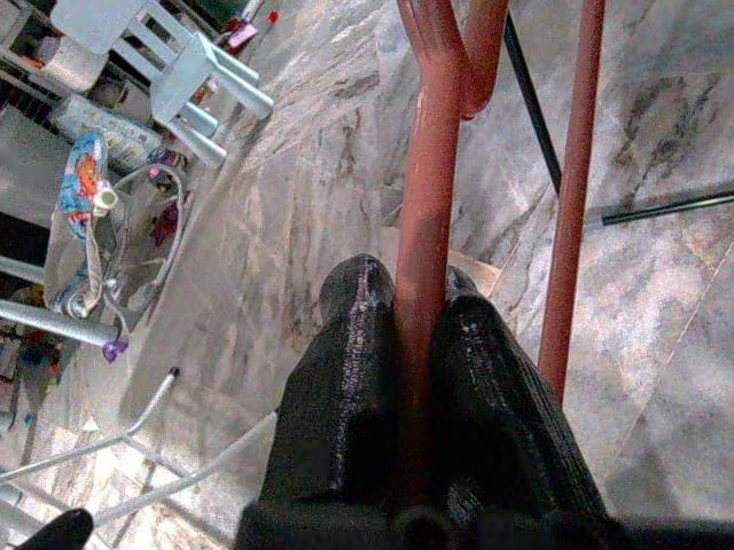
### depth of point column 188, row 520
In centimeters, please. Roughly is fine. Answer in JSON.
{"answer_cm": 113}

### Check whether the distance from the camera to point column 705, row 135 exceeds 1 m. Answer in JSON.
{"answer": false}

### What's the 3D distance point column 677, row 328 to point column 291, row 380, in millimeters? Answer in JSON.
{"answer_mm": 778}

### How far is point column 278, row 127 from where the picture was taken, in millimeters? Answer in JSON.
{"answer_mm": 1504}

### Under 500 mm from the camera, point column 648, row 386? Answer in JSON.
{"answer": false}

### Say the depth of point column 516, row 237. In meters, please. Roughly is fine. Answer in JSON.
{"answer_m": 0.89}

